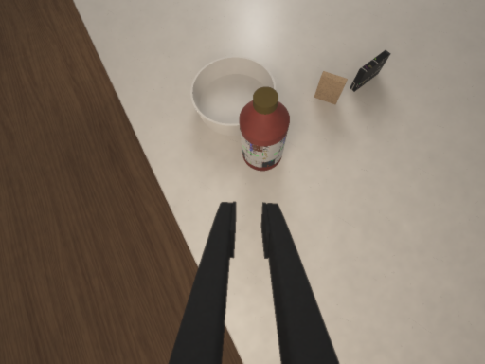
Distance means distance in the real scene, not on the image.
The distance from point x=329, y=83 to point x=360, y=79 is 2.4 in.
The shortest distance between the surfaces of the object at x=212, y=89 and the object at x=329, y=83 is 2.9 in.
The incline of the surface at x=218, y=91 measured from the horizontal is 0 deg.
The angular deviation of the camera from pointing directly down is 20 deg.
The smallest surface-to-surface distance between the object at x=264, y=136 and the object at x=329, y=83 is 4.5 in.
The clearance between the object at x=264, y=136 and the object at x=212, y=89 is 0.2 in.
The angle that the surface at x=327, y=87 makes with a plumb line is 0 deg.
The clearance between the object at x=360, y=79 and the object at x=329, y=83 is 1.4 in.
